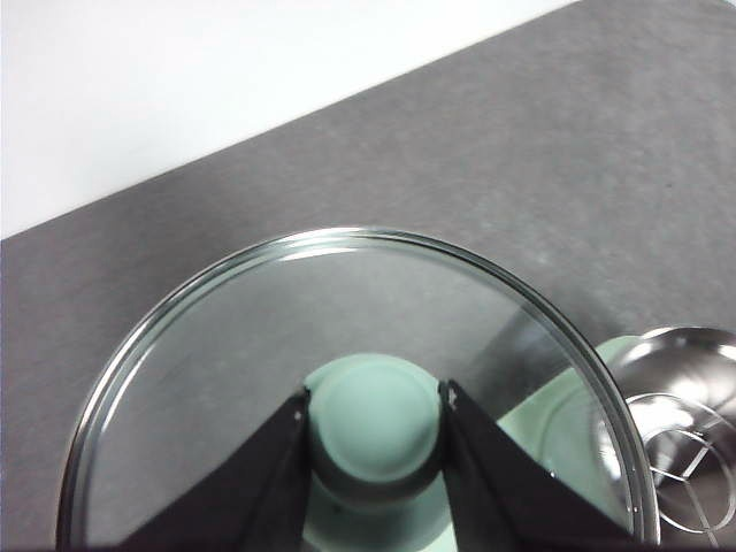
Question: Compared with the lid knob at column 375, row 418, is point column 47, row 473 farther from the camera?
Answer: Yes

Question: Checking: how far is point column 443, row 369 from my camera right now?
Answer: 38.3 centimetres

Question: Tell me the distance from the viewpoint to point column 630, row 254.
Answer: 51.1 centimetres

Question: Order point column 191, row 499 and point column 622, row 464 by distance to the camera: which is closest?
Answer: Point column 191, row 499

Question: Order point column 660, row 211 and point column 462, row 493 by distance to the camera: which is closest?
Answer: Point column 462, row 493

